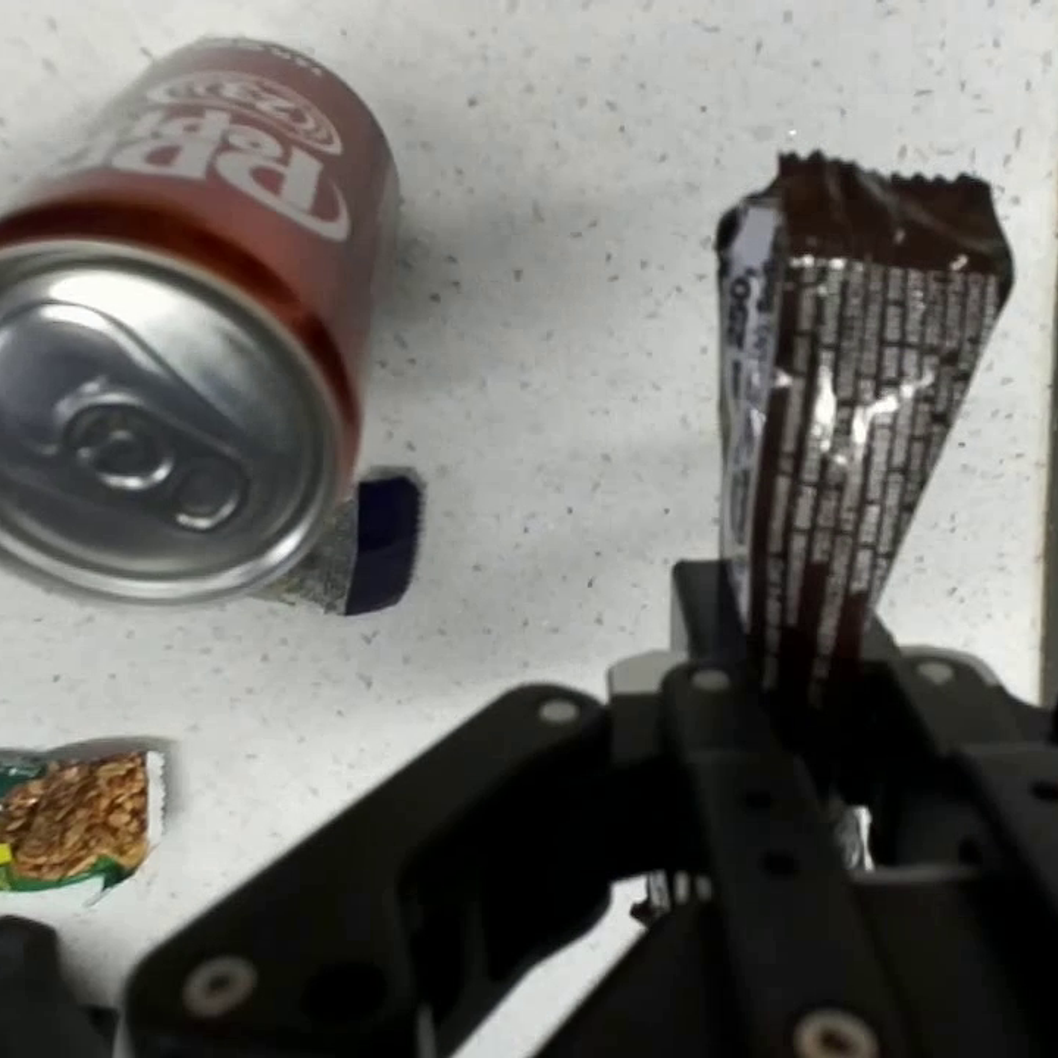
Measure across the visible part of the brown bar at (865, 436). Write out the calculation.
Physical size ≈ 5.5 cm
Edges: (865, 168), (865, 628)
Apparent size = 628 - 168 = 460 px
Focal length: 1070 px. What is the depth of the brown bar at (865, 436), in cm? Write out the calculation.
Depth = focal length × physical size / apparent size = 1070 × 5.5 / 460 = 12.8 cm
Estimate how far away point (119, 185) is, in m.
0.131
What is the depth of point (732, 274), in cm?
12.4
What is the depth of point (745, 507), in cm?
12.9
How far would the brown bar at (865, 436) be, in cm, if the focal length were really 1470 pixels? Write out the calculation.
Depth = focal length × physical size / apparent size = 1470 × 5.5 / 460 = 17.6 cm
